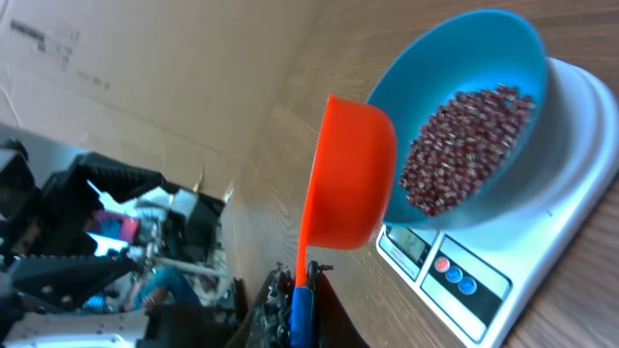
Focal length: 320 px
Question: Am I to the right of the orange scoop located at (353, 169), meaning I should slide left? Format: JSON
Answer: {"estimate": false}

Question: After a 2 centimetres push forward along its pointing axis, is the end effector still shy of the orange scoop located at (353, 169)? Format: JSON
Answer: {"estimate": true}

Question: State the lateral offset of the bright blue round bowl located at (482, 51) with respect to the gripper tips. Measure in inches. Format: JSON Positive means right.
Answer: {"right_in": 5.5}

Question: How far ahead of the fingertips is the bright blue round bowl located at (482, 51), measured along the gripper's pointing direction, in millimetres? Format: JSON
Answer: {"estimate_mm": 197}

